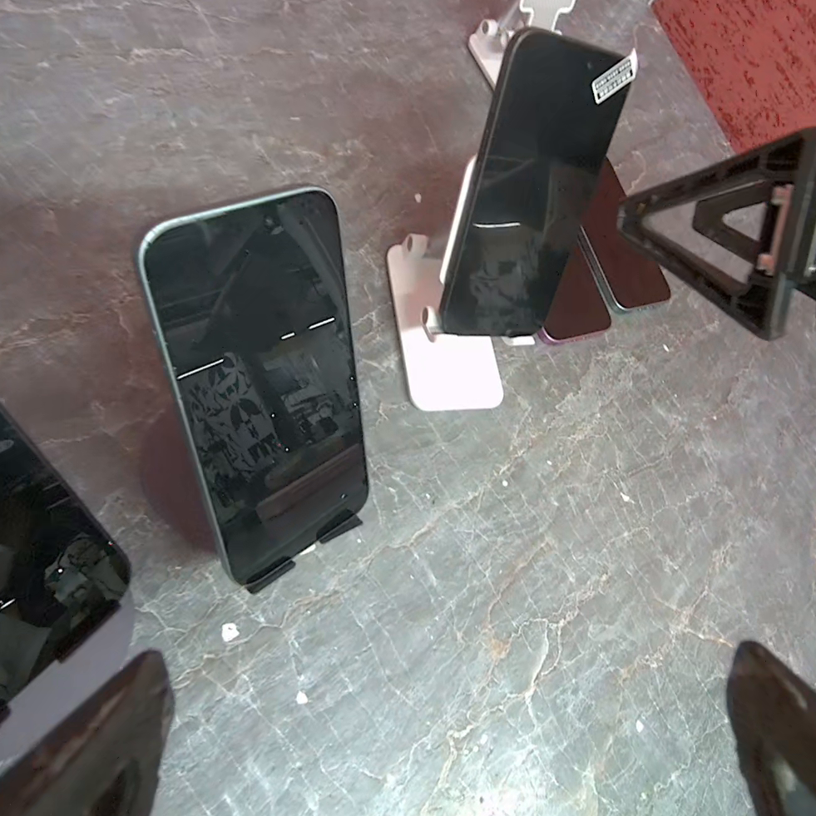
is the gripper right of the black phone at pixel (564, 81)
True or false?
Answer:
false
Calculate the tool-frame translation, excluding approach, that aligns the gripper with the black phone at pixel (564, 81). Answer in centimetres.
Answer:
5.4 to the right and 7.7 up
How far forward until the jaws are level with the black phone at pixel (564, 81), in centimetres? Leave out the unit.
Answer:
22.6
